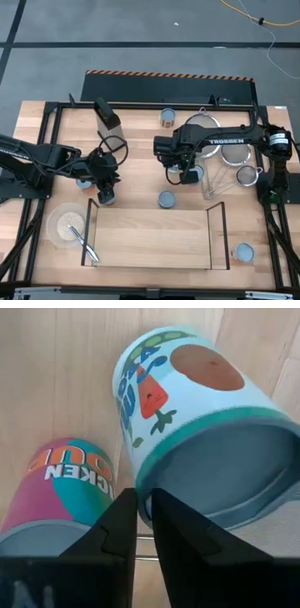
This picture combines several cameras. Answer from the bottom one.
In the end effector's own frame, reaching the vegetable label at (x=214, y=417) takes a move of 2.2 centimetres right, 3.7 centimetres up and 0.9 centimetres back.
